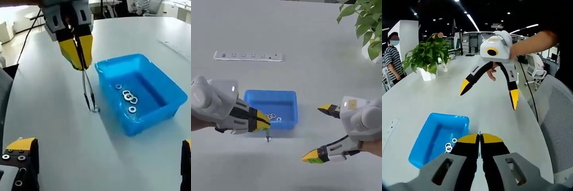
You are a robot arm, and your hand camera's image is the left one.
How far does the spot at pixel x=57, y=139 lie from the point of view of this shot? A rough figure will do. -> About 213 mm
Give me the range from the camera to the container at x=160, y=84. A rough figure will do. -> About 243 mm
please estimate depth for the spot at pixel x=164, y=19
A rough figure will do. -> About 772 mm
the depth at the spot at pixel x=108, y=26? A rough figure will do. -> About 630 mm
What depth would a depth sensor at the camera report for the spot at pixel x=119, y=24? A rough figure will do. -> About 647 mm
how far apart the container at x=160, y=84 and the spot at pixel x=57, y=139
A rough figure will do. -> About 227 mm
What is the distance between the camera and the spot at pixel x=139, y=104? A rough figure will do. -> About 247 mm
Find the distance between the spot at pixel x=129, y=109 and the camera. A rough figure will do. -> About 236 mm
